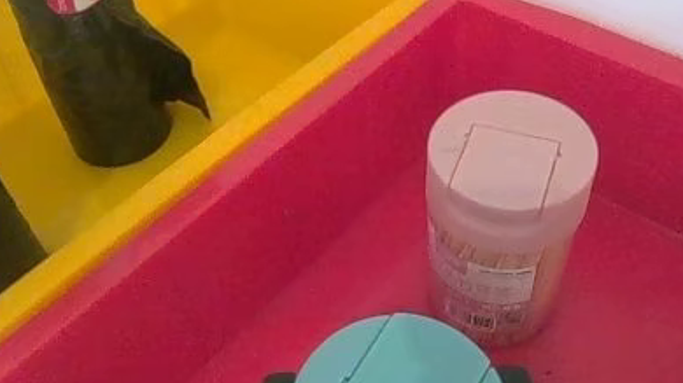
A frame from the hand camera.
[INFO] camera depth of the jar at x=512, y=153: 19.9 cm.
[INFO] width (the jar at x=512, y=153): 4.4 cm.
